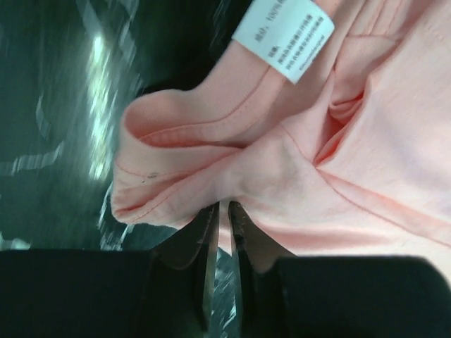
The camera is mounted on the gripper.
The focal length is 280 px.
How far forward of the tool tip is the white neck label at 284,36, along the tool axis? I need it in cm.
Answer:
2.3
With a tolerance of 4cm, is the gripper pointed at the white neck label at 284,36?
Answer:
No.
